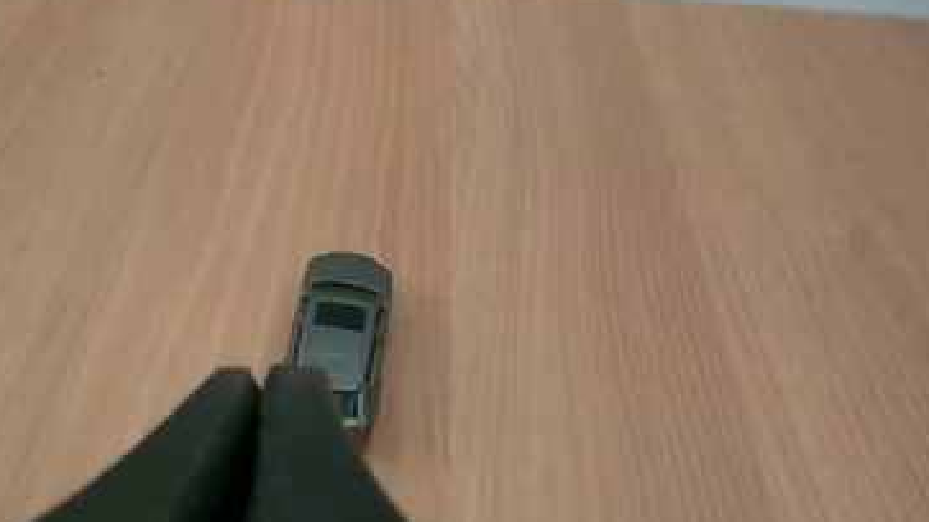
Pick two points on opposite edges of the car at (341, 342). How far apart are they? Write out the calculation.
Physical size ~ 2.4 cm
Opposite edges: (292, 336), (381, 348)
Apparent size = sqrt((381 - 292)**2 + (348 - 336)**2) = 90 px
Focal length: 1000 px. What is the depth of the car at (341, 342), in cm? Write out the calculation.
Distance = focal length * physical size / apparent size = 1000 * 2.4 / 90 = 26.7 cm
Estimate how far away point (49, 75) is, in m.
0.387
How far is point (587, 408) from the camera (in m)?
0.275
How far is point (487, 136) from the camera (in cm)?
37.3
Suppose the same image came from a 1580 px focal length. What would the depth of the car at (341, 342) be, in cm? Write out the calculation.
Distance = focal length * physical size / apparent size = 1580 * 2.4 / 90 = 42.1 cm
